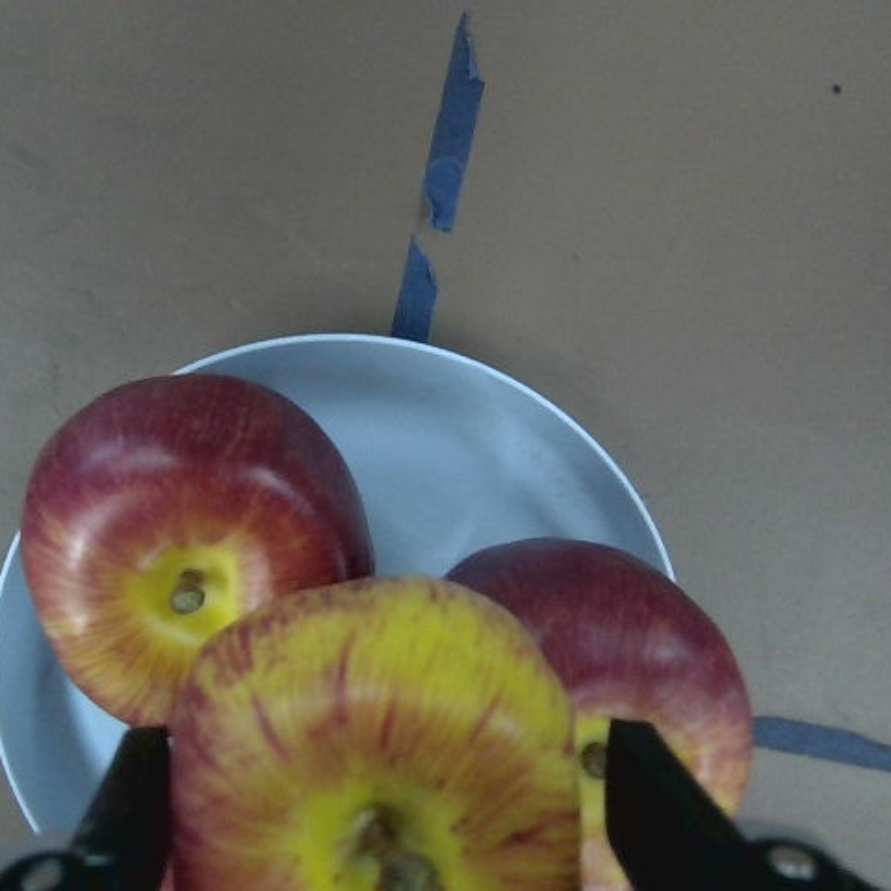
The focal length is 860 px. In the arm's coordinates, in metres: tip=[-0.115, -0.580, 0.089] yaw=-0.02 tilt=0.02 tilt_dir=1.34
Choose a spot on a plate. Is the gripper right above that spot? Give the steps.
Plate: at (466, 437)
Spot straight below the gripper: (384, 756)
Gap right in the image ≈ 0.028 m
Gap up in the image ≈ 0.054 m
Image right, in the arm's axes = (cos(yaw), sin(yaw)) = (cos(-0.02), sin(-0.02)) = (1.000, -0.020)
Image up, in the arm's axes = (-sin(yaw), cos(yaw)) = (0.020, 1.000)
Move = gap right × image right + gap up × image up = 0.028 × (1.000, -0.020) + 0.054 × (0.020, 1.000) = (0.029, 0.053) m
Goal = tip + move = (-0.115, -0.580) + (0.029, 0.053) = (-0.086, -0.527) m
Distance to move = √(0.029² + 0.053²) = 0.060 m
Lined up (within 0.02 m)? 0.060 ≥ 0.02, so no
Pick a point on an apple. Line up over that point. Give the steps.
Apple: at (374, 717)
Spot straight below the gripper: (384, 756)
Gap right in the image ≈ -0.004 m
Gap up in the image ≈ 0.024 m
Image right, in the arm's axes = (cos(yaw), sin(yaw)) = (cos(-0.02), sin(-0.02)) = (1.000, -0.020)
Image up, in the arm's axes = (-sin(yaw), cos(yaw)) = (0.020, 1.000)
Move = gap right × image right + gap up × image up = -0.004 × (1.000, -0.020) + 0.024 × (0.020, 1.000) = (-0.004, 0.024) m
Goal = tip + move = (-0.115, -0.580) + (-0.004, 0.024) = (-0.119, -0.556) m
Distance to move = √((-0.004)² + 0.024²) = 0.024 m
Already lined up (within 0.02 m)? 0.024 ≥ 0.02, so no
